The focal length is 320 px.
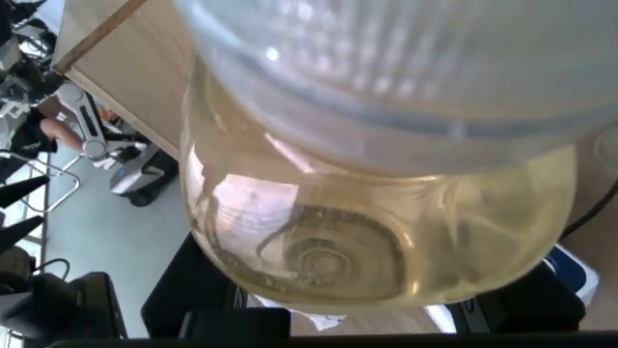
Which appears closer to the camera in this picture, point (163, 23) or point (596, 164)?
point (596, 164)

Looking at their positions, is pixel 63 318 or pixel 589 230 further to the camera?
pixel 63 318

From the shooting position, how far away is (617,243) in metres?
0.251

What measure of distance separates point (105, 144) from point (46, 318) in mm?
1374

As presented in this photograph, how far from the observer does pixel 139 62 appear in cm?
55.2

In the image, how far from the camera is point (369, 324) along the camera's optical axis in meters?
0.304

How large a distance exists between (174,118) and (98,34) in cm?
18.2

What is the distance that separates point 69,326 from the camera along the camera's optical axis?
50.4 cm

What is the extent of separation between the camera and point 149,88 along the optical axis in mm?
579

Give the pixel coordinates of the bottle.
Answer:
(376, 222)

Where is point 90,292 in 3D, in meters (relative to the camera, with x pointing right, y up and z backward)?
(-0.380, -0.207, -0.545)

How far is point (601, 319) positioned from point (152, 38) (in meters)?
0.673

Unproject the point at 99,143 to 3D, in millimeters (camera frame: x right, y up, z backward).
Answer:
(-1071, 154, -1608)

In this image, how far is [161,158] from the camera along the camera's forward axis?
172.3 cm

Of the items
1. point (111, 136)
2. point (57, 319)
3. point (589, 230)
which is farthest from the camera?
point (111, 136)

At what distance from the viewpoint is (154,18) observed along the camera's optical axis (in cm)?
53.2

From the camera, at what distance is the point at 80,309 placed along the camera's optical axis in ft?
1.711

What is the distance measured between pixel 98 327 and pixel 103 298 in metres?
0.053
